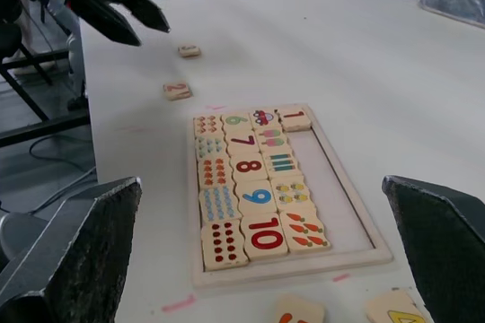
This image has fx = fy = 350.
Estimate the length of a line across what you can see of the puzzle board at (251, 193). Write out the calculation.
Physical size ~ 12.8 cm
Opposite edges: (188, 202), (350, 181)
Size in the image = sqrt((350 - 188)**2 + (202 - 181)**2) = 163 px
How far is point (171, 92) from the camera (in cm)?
40.8
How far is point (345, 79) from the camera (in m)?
0.410
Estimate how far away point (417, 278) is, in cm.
8.6
